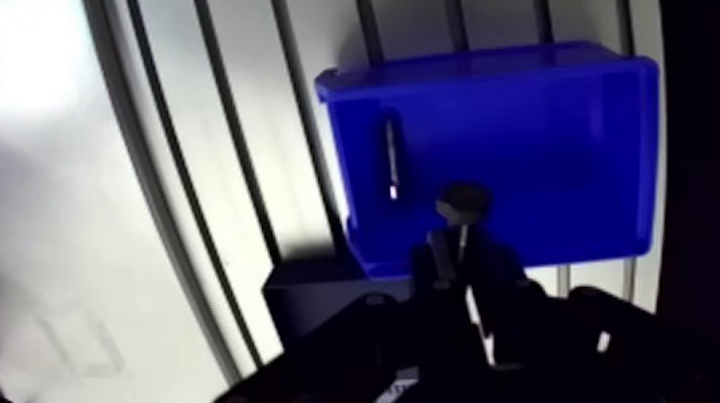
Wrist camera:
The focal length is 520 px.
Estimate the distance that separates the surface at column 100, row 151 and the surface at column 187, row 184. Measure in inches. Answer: 2.8 in.
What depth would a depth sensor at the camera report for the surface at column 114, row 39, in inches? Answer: 12.2 in.
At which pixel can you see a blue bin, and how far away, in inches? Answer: column 541, row 131, 11.5 in
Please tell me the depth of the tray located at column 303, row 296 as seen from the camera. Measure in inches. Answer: 14.4 in.
